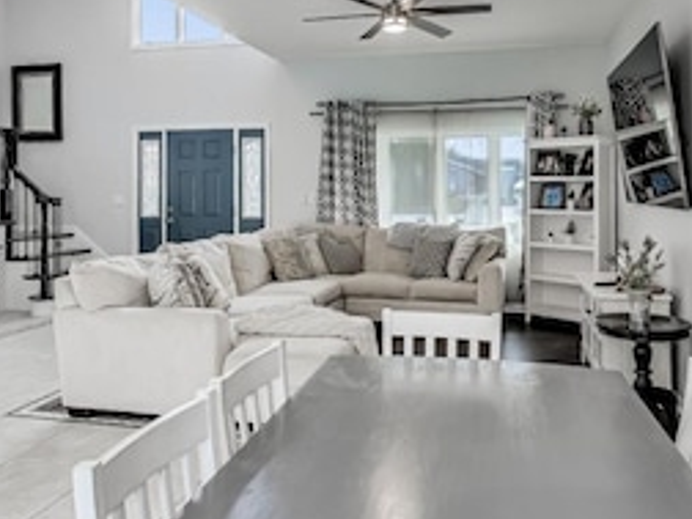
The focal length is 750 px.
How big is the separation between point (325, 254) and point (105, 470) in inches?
235

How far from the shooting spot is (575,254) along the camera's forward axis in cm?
703

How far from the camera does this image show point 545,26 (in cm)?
636

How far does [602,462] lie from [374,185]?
6.63 meters

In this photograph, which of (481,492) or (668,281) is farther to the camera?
(668,281)

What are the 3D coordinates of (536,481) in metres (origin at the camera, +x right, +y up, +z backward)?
(0.34, -0.38, -1.35)

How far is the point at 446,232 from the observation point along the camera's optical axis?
6.83 metres

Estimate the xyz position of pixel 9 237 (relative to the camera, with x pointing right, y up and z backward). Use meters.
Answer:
(-3.42, 0.26, -7.75)

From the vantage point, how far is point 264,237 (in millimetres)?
6719

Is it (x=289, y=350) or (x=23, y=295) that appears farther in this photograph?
(x=23, y=295)

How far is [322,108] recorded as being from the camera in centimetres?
798

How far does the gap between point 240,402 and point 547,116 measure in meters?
6.18

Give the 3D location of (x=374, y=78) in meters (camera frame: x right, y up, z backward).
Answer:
(0.31, 1.96, -7.86)

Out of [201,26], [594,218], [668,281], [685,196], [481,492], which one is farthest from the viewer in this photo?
[201,26]

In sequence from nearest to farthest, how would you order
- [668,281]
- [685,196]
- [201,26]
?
[685,196] → [668,281] → [201,26]

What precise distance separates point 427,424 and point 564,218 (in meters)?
5.82

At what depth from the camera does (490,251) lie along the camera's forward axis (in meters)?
6.52

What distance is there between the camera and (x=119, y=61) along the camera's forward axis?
887 cm

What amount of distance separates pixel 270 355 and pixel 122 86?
7.77 meters

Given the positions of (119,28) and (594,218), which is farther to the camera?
(119,28)

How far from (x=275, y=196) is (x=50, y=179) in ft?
9.73

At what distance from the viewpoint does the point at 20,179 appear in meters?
8.18

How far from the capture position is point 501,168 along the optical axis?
7787 millimetres
